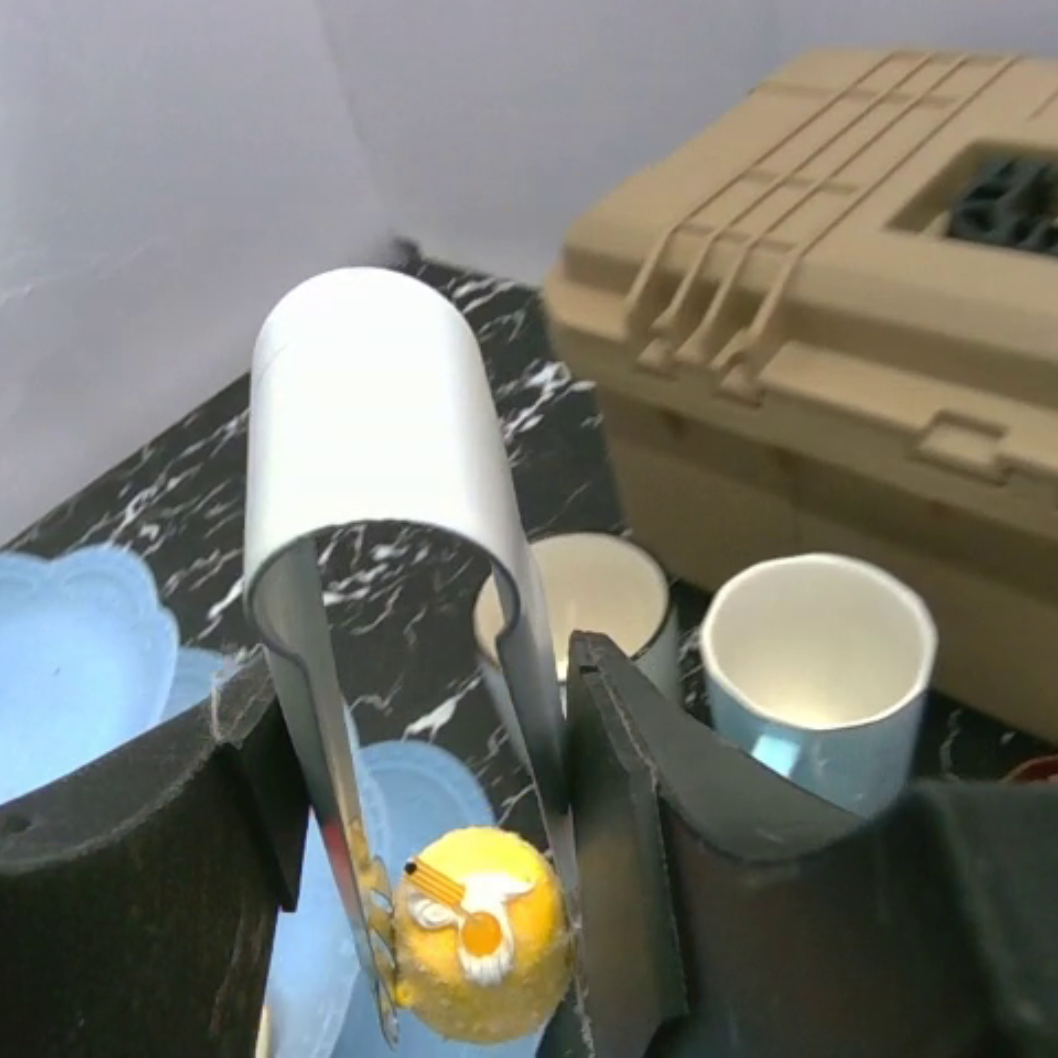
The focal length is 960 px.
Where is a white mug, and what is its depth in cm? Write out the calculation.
Location: (818, 640)
Edges: (707, 611), (920, 717)
Apparent size = √((920 - 707)² + (717 - 611)²) = 238 px
Physical size ≈ 8.4 cm
Distance = focal length · physical size / apparent size = 960 · 8.4 / 238 = 33.9 cm
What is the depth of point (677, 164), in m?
0.421
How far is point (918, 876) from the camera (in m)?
0.040
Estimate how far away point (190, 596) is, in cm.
61.2
